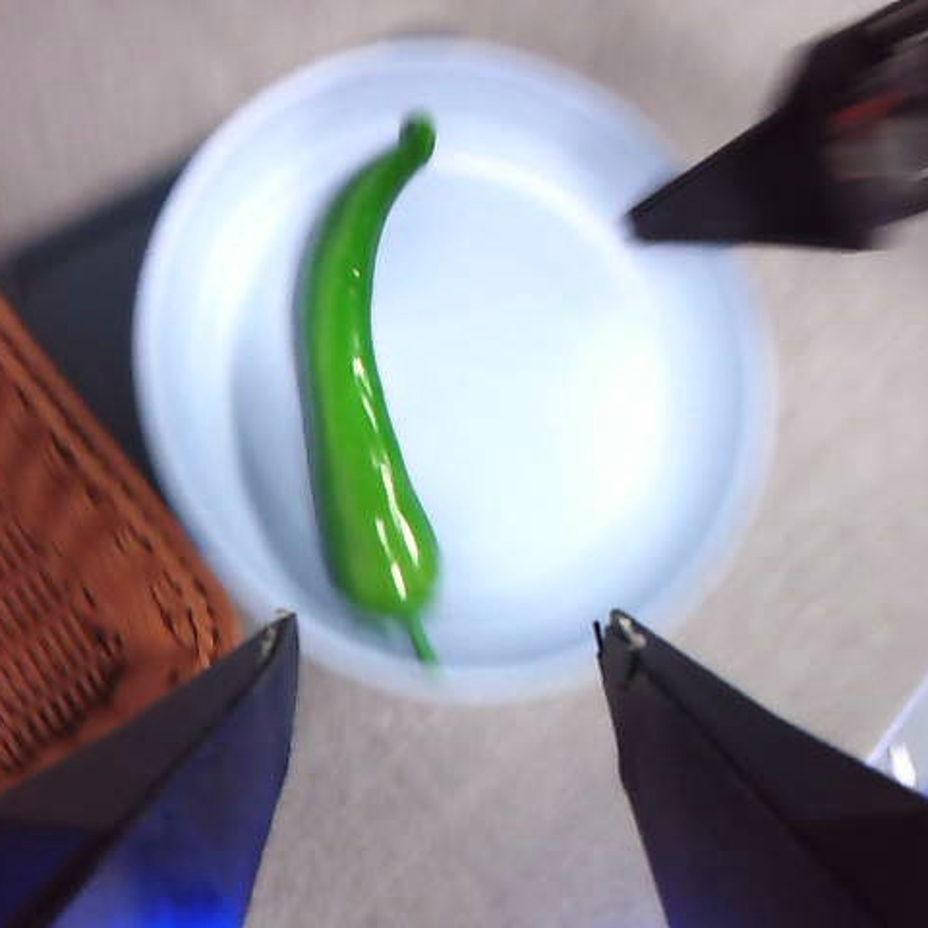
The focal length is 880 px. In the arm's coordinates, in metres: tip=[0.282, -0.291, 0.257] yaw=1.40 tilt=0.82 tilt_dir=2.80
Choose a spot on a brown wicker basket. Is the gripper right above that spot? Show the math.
Brown wicker basket: at (16, 598)
Going straight down, the gripper lands at: (348, 810)
Offset right in the image ≈ -0.127 m
Offset up in the image ≈ 0.071 m
Image right, in the arm's axes = (cos(yaw), sin(yaw)) = (cos(1.40), sin(1.40)) = (0.170, 0.985)
Image up, in the arm's axes = (-sin(yaw), cos(yaw)) = (-0.985, 0.170)
Move = offset right * image right + offset up * image up = -0.127 * (0.170, 0.985) + 0.071 * (-0.985, 0.170) = (-0.092, -0.113) m
Target = tip + move = (0.282, -0.291) + (-0.092, -0.113) = (0.190, -0.404) m
Length of the move = sqrt((-0.092)^2 + (-0.113)^2) = 0.146 m
Lined up (within 0.02 m)? 0.146 >= 0.02, so no
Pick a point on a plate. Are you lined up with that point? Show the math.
Plate: at (579, 381)
Going straight down, the gripper lands at: (348, 810)
Offset right in the image ≈ 0.089 m
Offset up in the image ≈ 0.169 m
Image right, in the arm's axes = (cos(yaw), sin(yaw)) = (cos(1.40), sin(1.40)) = (0.170, 0.985)
Image up, in the arm's axes = (-sin(yaw), cos(yaw)) = (-0.985, 0.170)
Move = offset right * image right + offset up * image up = 0.089 * (0.170, 0.985) + 0.169 * (-0.985, 0.170) = (-0.151, 0.116) m
Target = tip + move = (0.282, -0.291) + (-0.151, 0.116) = (0.131, -0.175) m
Length of the move = sqrt((-0.151)^2 + 0.116^2) = 0.190 m
Lined up (within 0.02 m)? 0.190 >= 0.02, so no
